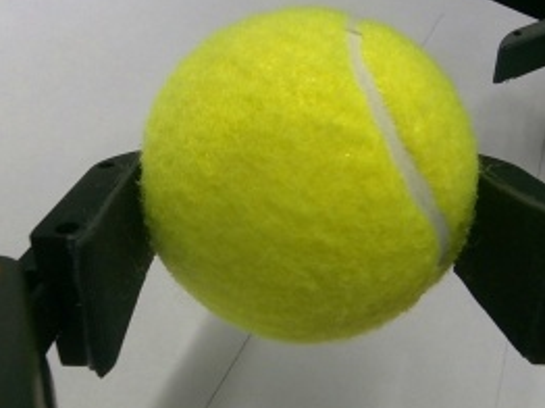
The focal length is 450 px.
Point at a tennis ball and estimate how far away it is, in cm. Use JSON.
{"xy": [310, 161], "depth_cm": 6.8}
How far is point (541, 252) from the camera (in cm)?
7.7
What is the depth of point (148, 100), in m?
0.222
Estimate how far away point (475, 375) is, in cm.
17.5
